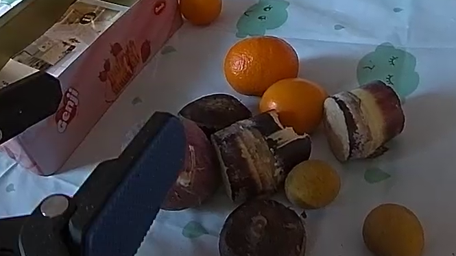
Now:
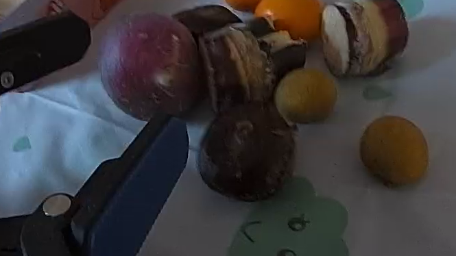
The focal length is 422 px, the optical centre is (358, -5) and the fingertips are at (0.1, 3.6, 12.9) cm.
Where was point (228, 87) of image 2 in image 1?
[242, 183]
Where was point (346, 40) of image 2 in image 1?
[346, 132]
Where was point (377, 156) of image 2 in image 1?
[378, 239]
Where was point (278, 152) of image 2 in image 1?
[290, 244]
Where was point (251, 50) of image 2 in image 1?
[260, 149]
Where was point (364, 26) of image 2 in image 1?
[362, 118]
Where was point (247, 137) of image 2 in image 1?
[263, 231]
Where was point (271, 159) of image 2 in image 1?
[284, 250]
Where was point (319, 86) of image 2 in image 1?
[323, 178]
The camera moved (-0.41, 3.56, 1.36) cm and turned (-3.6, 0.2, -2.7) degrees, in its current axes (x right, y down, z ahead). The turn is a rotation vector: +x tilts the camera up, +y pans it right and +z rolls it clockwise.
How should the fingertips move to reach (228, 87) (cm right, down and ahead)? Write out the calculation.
In image 1: (242, 183)
Lens distortion: too large to triangulate
Estimated depth ≈ 17.4 cm
Right of the camera ≈ -5.6 cm
Down from the camera ≈ 4.0 cm
From the fingertips = (right, down, depth) - fingertips = (-5.6, 4.0, 17.4) - (0.1, 3.6, 12.9) = (-5.7, 0.4, 4.5) cm
Would closing now pinch that exact spot? no
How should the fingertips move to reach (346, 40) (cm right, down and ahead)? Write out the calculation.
In image 1: (346, 132)
Lens distortion: too large to triangulate
Estimated depth ≈ 19.7 cm
Right of the camera = (x - centre x) * depth / focal length = (346 - 358) * 19.7 / 422 = -0.6 cm
Down from the camera = (y - centre y) * depth / focal length = (40 - (-5)) * 19.7 / 422 = 2.1 cm
From the fingertips = (right, down, depth) - fingertips = (-0.6, 2.1, 19.7) - (0.1, 3.6, 12.9) = (-0.7, -1.5, 6.8) cm
Would closing now pinch that exact spot? no
